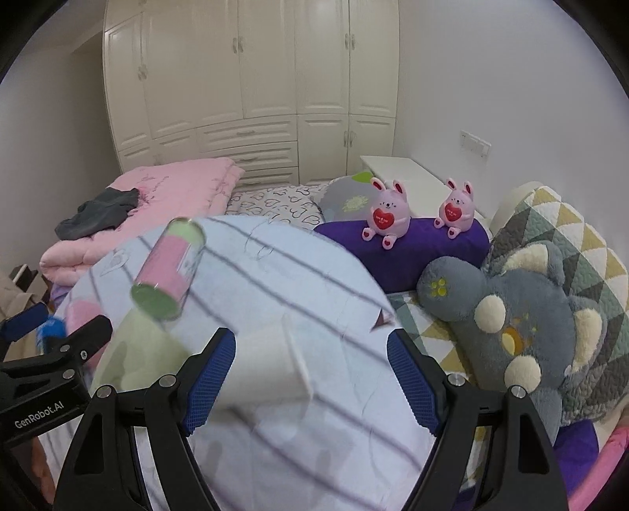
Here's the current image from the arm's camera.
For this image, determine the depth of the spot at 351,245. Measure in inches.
23.4
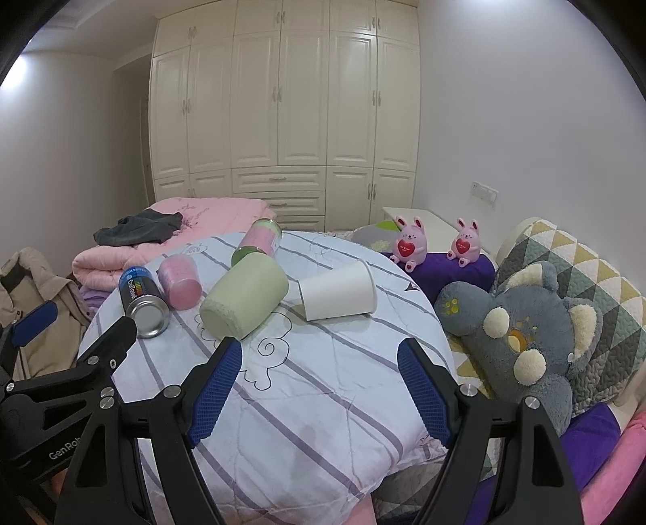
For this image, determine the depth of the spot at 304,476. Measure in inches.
5.8
